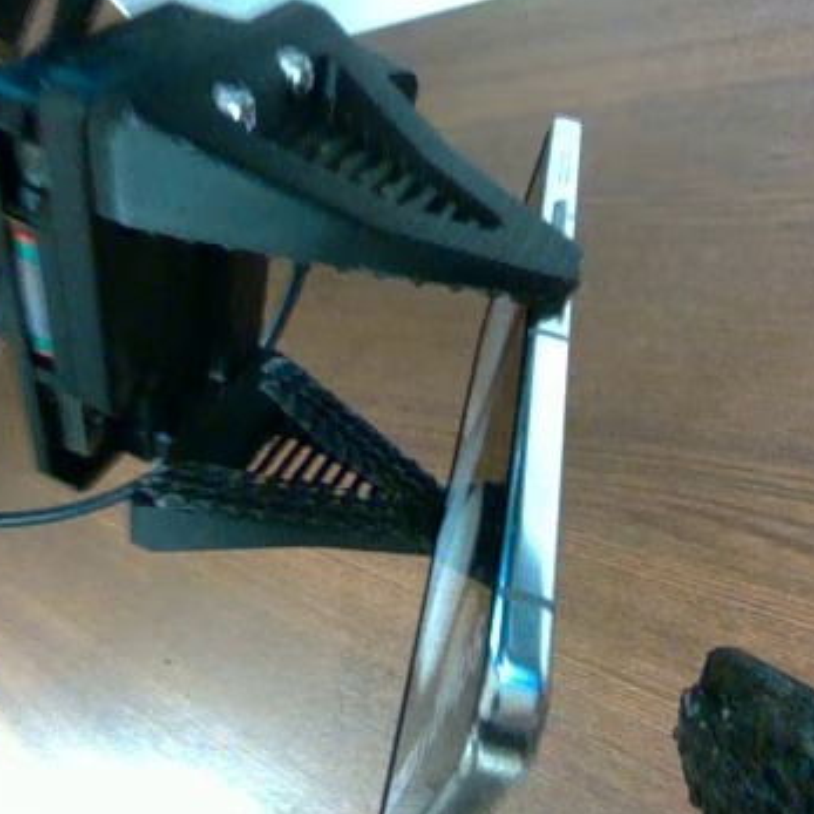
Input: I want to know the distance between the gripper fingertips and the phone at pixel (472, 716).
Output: 0.8 in
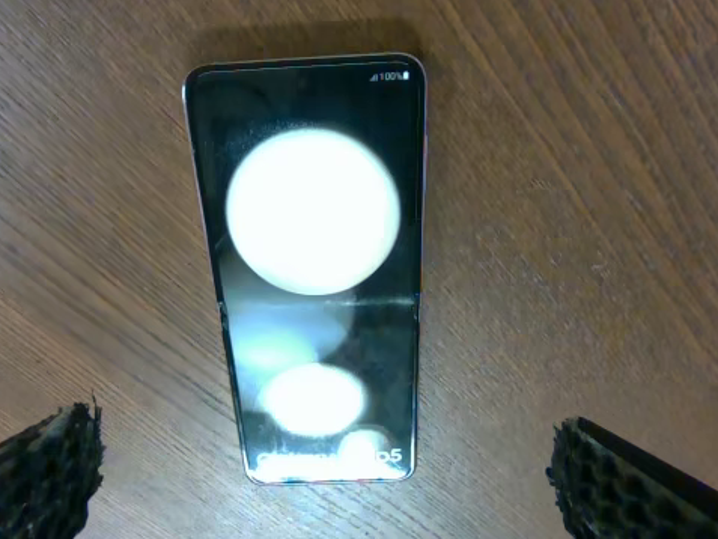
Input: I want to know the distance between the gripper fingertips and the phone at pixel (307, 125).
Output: 3.6 in
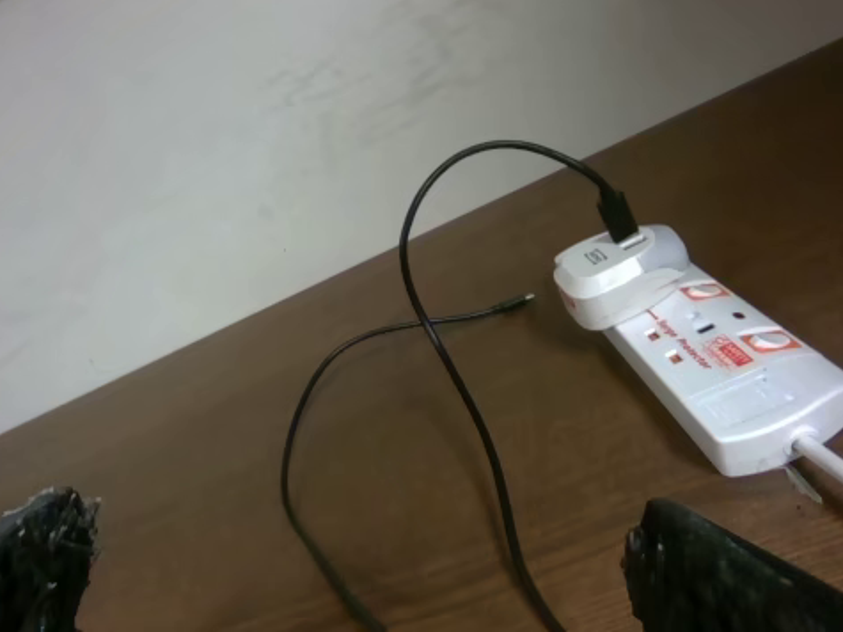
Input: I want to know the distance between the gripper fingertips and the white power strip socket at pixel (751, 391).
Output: 9.3 in
